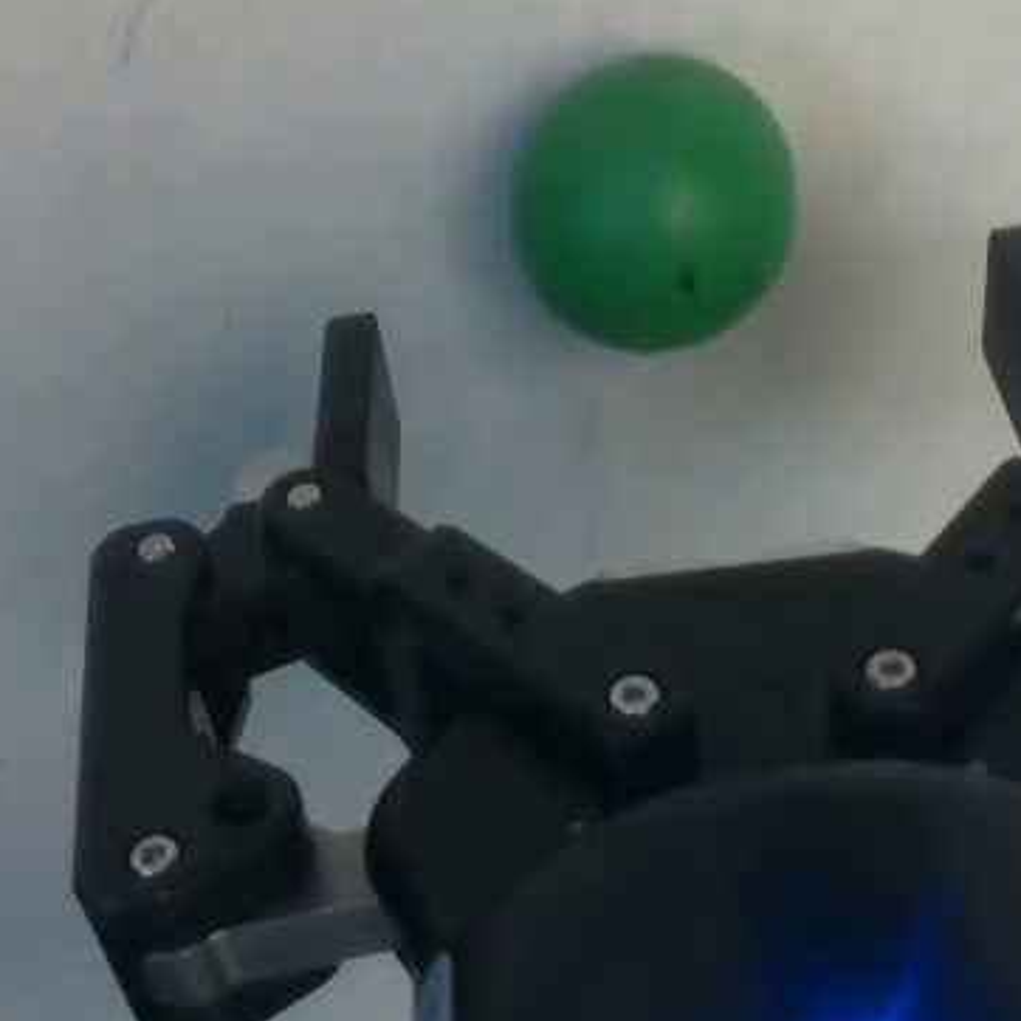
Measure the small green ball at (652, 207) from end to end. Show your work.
Actual size ≈ 4.2 cm
Edges: (652, 54), (652, 348)
Size in the image = 348 − 54 = 294 px
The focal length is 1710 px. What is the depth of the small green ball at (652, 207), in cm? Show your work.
Distance from the camera = focal length × actual size ÷ size in the image = 1710 × 4.2 ÷ 294 = 24.4 cm
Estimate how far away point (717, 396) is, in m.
0.311
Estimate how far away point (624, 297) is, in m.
0.249
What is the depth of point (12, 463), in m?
0.315
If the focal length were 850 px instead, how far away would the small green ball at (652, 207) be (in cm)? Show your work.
Distance from the camera = focal length × actual size ÷ size in the image = 850 × 4.2 ÷ 294 = 12.1 cm
